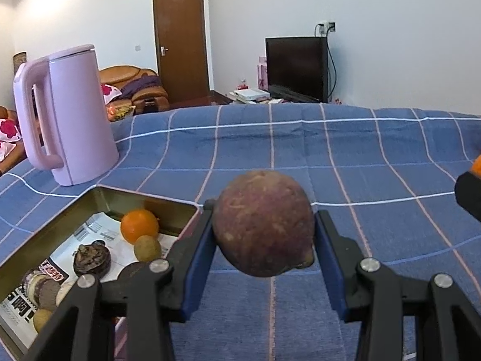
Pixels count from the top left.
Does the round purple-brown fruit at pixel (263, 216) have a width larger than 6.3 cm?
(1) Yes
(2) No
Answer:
2
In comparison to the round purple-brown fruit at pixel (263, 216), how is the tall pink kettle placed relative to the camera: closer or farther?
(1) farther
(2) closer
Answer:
1
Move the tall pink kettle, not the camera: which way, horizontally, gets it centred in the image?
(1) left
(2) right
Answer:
2
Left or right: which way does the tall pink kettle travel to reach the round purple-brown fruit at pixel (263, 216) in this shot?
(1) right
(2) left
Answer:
1
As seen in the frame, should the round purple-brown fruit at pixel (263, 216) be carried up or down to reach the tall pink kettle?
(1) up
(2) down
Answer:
1
